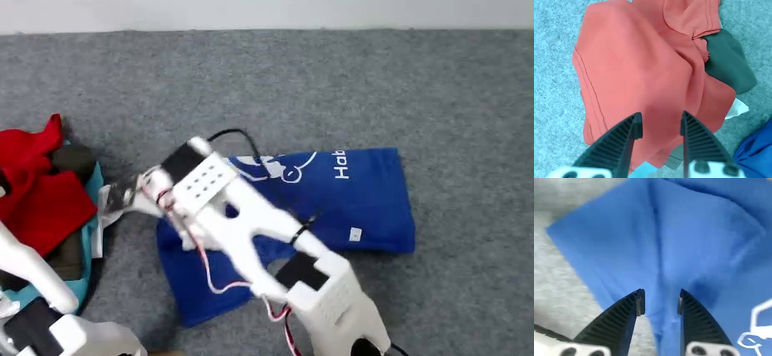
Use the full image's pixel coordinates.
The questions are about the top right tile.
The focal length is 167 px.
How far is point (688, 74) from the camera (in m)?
0.147
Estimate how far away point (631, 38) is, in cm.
15.5
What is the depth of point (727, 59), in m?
0.190
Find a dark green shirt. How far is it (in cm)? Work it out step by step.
Pixel: (727, 59)
Edges: (712, 34), (739, 94)
Size in pixels = sqrt((739 - 712)^2 + (94 - 34)^2) = 66 px
Physical size ≈ 7.9 cm
Distance = focal length * physical size / size in pixels = 167 * 7.9 / 66 = 20.0 cm
